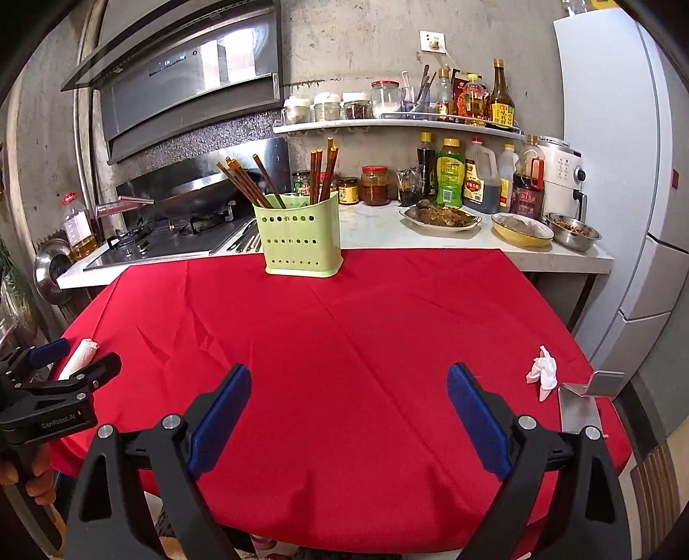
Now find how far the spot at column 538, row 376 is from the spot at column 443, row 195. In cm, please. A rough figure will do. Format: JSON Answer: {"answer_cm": 74}
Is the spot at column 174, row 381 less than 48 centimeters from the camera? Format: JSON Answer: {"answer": true}
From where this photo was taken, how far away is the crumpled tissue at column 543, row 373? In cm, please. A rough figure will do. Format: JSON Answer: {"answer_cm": 23}
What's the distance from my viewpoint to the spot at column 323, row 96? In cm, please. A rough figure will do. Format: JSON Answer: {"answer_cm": 63}
